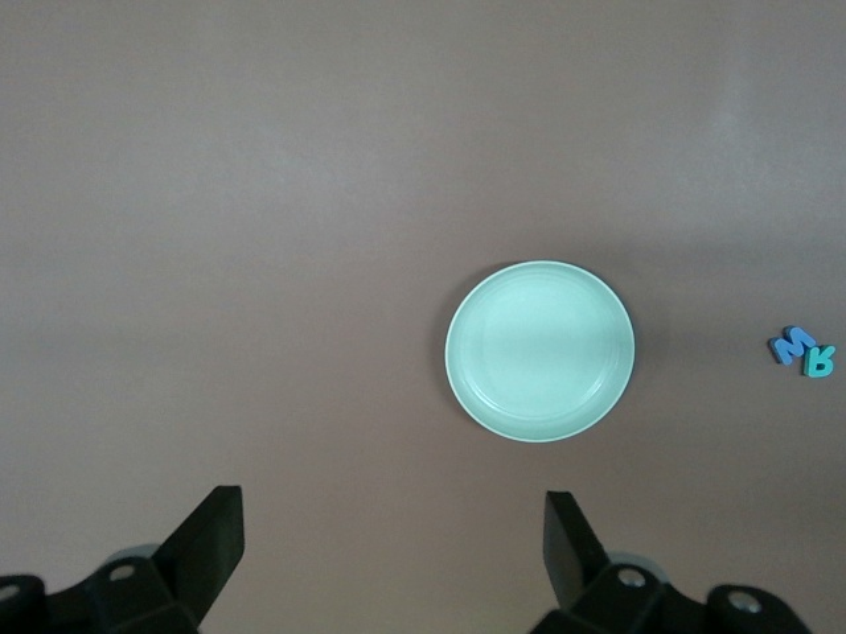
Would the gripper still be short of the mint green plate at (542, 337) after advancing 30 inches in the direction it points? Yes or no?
No.
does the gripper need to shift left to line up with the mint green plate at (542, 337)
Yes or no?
No.
